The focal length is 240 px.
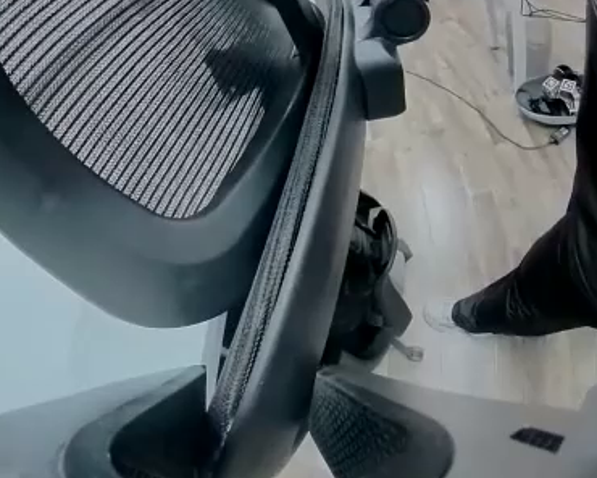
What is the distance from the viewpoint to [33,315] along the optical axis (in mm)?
638

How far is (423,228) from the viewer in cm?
102.9

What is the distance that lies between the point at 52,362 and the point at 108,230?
4.140 feet

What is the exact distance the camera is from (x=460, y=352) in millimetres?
777

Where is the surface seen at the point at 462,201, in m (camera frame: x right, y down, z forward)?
(0.705, -0.164, 0.977)

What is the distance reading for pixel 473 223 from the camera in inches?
36.26

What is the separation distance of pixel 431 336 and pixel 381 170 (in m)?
0.826

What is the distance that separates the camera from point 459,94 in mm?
1158

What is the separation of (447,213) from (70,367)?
71.41 inches

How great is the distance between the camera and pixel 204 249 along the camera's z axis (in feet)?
0.349

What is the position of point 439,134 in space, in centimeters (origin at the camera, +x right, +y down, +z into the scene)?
(72.5, -52.3, 114.1)

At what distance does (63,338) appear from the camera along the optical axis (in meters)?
0.731

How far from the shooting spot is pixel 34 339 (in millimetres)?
620

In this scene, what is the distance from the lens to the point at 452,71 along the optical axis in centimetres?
123.2

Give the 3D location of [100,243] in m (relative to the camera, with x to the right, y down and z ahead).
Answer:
(-0.085, 0.001, 0.085)
